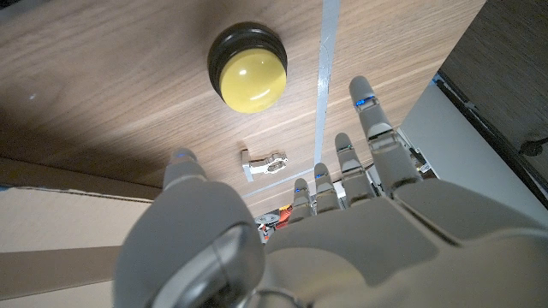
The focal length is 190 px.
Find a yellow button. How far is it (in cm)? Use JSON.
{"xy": [253, 72], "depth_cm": 18.5}
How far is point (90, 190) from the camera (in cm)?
25.2
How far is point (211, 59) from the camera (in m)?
0.185
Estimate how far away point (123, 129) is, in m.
0.234
